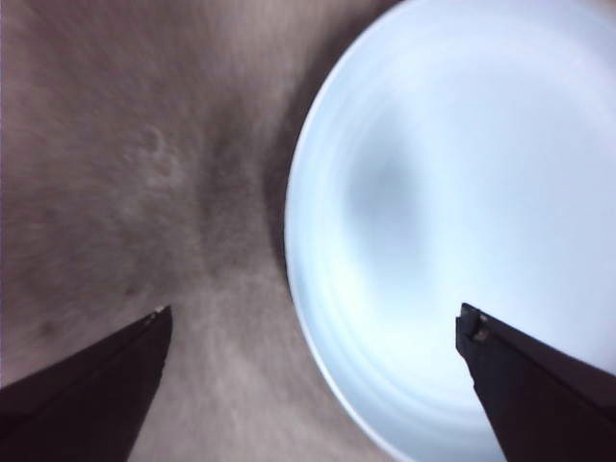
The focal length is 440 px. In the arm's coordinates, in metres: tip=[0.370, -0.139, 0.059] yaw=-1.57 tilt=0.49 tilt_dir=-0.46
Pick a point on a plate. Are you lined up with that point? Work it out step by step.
Plate: pixel (452, 182)
Spot straight below the gripper: (300, 312)
Offset right in the picture ≈ 0.072 m
Offset up in the picture ≈ 0.053 m
Picture right, in the arm's axes = (cos(yaw), sin(yaw)) = (cos(-1.57), sin(-1.57)) = (0.001, -1.000)
Picture up, in the arm's axes = (-sin(yaw), cos(yaw)) = (1.000, 0.001)
Move = offset right × picture right + offset up × picture up = 0.072 × (0.001, -1.000) + 0.053 × (1.000, 0.001) = (0.053, -0.072) m
New position = tip + move = (0.370, -0.139) + (0.053, -0.072) = (0.423, -0.211) m
Distance to move = √(0.053² + (-0.072)²) = 0.089 m
Lined up (within 0.02 m)? 0.089 ≥ 0.02, so no
